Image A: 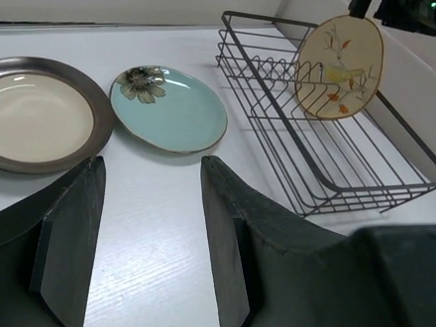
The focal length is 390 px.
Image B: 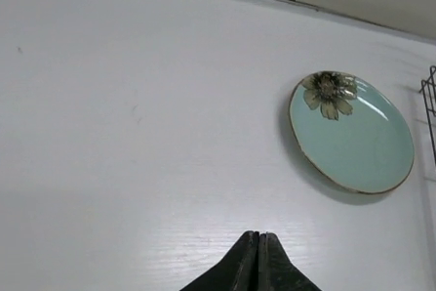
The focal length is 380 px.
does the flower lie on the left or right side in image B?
Right
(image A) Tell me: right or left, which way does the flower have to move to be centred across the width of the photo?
Right
